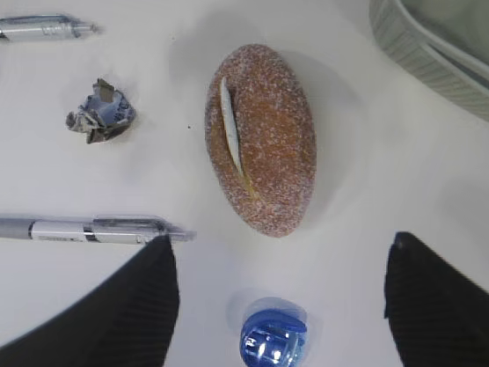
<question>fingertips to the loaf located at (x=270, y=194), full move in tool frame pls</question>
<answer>Left 0.3 centimetres, down 4.7 centimetres, forward 11.2 centimetres.</answer>
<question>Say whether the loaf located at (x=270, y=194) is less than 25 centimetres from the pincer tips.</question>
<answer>Yep.</answer>
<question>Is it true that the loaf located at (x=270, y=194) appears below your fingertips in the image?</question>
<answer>Nope.</answer>
